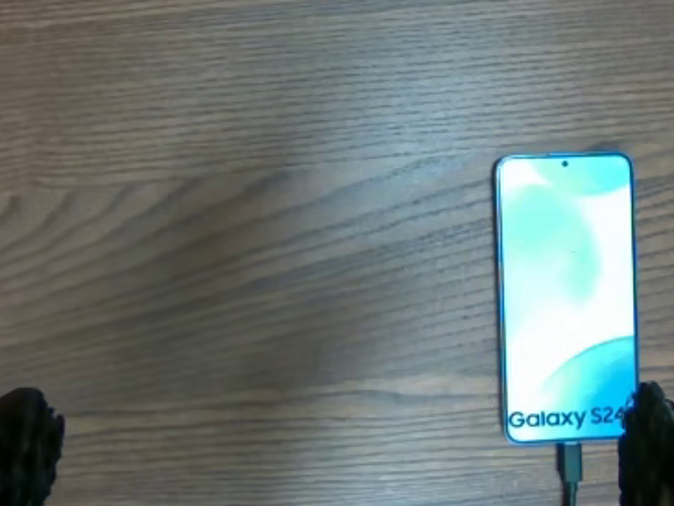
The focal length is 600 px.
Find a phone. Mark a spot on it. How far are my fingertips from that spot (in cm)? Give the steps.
Where the fingertips would meet: at (340, 424), depth ≈ 9.5 cm
Phone: at (564, 191), depth ≈ 32.5 cm
Forward = object depth − fingertip depth = 32.5 − 9.5 = 23.0 cm
Right of the fingertips ≈ 11.9 cm
Down from the fingertips ≈ -4.5 cm
Distance = √(forward² + right² + down²) = √(23.0² + 11.9² + (-4.5)²) = 26.3 cm
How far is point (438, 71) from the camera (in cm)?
33.0
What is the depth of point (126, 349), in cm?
32.8
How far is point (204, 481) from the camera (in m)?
0.33
